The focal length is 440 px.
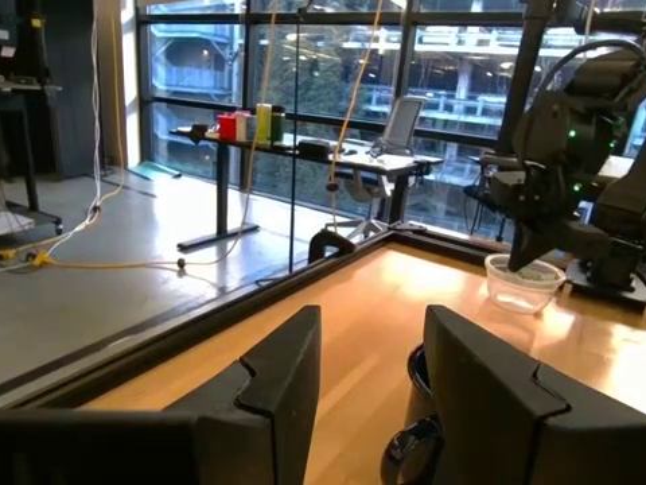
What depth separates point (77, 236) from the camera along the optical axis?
287.0cm

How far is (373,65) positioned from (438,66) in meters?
0.50

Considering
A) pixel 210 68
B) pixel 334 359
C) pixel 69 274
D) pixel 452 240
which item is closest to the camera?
pixel 334 359

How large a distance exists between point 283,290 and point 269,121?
200.4 centimetres

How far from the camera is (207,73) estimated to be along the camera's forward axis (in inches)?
159.94

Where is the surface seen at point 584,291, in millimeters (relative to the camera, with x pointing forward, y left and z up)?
(680, -411, -77)

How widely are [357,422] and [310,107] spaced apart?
3533 millimetres

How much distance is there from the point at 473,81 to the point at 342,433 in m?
3.21

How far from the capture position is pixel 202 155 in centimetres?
427.6

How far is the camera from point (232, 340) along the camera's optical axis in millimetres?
461

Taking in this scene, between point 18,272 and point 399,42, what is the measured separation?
2931mm

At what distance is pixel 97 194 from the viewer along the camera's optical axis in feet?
12.36

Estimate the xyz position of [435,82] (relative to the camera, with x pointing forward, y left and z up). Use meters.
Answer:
(3.213, -0.826, 1.175)

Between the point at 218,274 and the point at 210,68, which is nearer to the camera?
the point at 218,274

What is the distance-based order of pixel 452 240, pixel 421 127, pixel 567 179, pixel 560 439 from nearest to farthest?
pixel 560 439 → pixel 567 179 → pixel 452 240 → pixel 421 127

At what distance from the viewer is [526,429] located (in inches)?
2.35

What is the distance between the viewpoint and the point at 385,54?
10.945 ft

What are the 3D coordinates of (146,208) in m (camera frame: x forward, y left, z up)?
(3.583, 1.462, 0.283)

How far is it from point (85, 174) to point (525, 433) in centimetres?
468.6

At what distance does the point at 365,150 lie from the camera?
248.6 centimetres

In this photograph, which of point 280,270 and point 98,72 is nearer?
point 280,270

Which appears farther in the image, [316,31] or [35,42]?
[316,31]

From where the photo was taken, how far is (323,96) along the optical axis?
11.743ft
